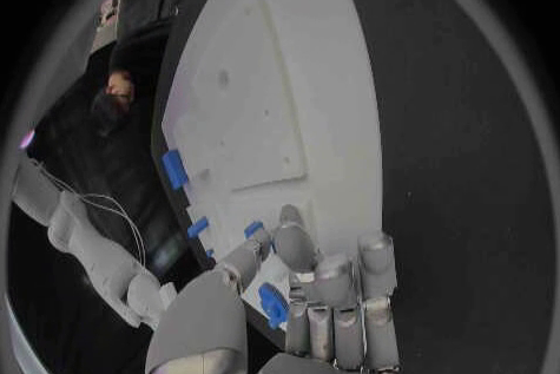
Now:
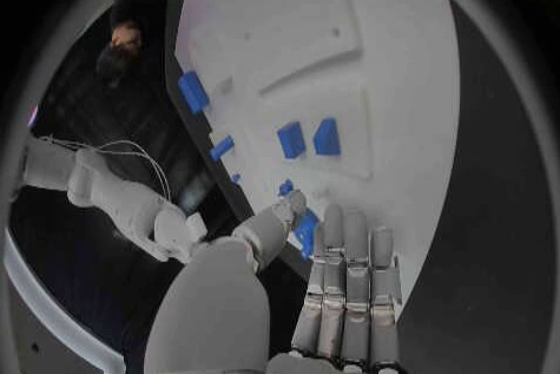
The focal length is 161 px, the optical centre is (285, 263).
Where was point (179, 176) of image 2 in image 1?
[154, 234]
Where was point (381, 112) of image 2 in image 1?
[321, 222]
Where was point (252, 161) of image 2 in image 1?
[225, 242]
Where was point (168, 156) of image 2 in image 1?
[144, 212]
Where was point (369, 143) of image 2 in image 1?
[314, 244]
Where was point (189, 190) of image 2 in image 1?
[163, 249]
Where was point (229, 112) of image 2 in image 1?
[206, 197]
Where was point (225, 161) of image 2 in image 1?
[202, 238]
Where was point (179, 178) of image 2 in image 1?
[154, 236]
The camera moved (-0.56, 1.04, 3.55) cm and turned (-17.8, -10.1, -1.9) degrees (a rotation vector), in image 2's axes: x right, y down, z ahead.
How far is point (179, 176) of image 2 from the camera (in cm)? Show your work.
Match in image 1: (154, 234)
Lens distortion: too large to triangulate
Estimated depth ≈ 103.3 cm
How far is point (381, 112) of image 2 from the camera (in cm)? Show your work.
Match in image 1: (321, 222)
Lens distortion: too large to triangulate
Estimated depth ≈ 6.8 cm
